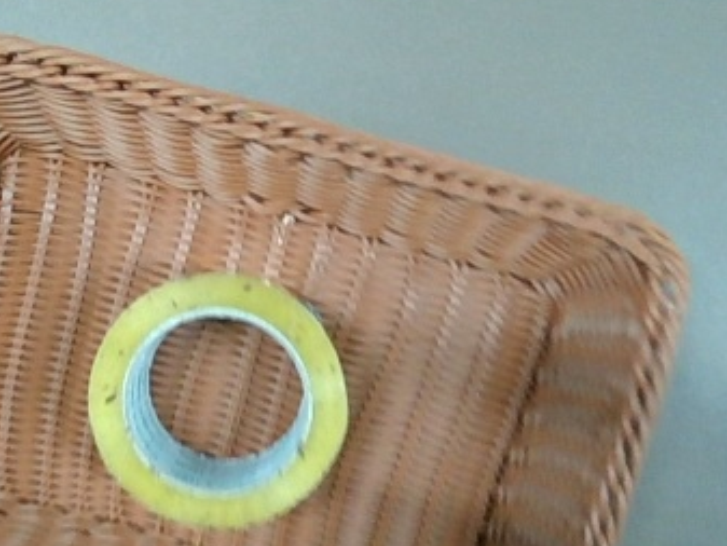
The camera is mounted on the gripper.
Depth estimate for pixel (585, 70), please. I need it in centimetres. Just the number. 42.1
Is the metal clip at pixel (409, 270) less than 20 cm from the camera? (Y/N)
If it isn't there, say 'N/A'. N/A
